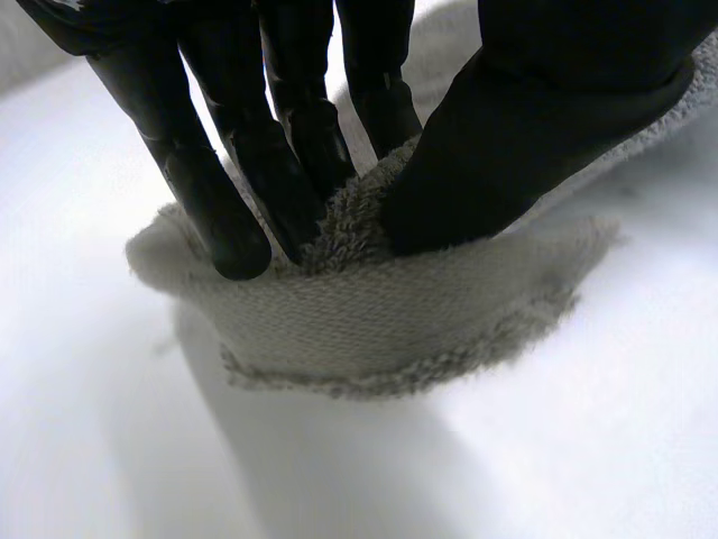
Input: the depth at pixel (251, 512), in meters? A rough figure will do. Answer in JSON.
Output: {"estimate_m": 0.19}
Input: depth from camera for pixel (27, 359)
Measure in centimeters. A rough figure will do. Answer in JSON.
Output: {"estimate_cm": 28}
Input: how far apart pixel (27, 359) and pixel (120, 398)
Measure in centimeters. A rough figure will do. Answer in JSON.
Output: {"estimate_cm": 9}
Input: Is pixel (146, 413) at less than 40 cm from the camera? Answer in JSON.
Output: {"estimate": true}
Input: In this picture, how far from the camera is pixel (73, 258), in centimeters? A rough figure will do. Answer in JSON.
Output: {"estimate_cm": 34}
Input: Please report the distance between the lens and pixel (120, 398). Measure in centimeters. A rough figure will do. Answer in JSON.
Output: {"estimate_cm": 25}
